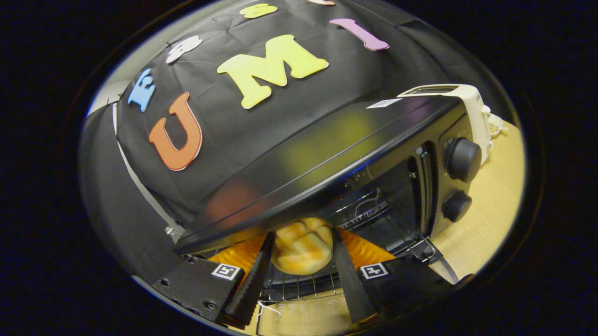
(1) Along the viewing direction, how far away is the bread roll seen at <302, 245>? Roughly is fine. Don't use digits.
Solution: Twelve centimetres.
(2) closer one? the spot at <219, 155> / the spot at <228, 271>
Solution: The spot at <228, 271>.
(3) how far away is the spot at <252, 142> from the camera in this shot
Roughly is fine. Don't use digits.
Solution: Forty-five centimetres.
(4) Depth estimate for the spot at <196, 142>, please. Roughly is fine. Don't use digits.
Solution: Forty-four centimetres.
(5) Judge whether the spot at <257, 137> lies more than 20 centimetres away from the camera. (Y/N)
Solution: Y.
(6) For this image, is the camera closer to the spot at <205, 153> or not, when compared with the spot at <343, 75>? (Y/N)
Solution: N.
(7) Please estimate how far the spot at <219, 155> lies from the bread roll seen at <302, 245>. Roughly is fine. Don't use digits.
Solution: Forty-five centimetres.
(8) how far apart the spot at <228, 271> and the spot at <252, 142>
Roughly is fine. Don't use digits.
Solution: Forty-four centimetres.
